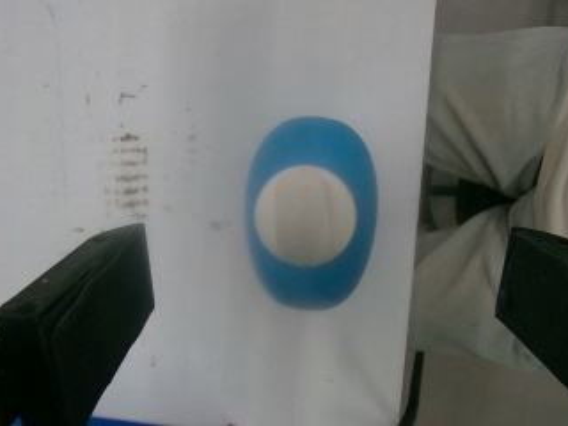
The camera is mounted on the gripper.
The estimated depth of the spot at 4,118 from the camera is 0.331 metres.
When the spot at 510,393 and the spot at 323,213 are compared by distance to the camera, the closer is the spot at 323,213.
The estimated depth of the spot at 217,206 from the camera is 0.319 metres.
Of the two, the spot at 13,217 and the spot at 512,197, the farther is the spot at 512,197.
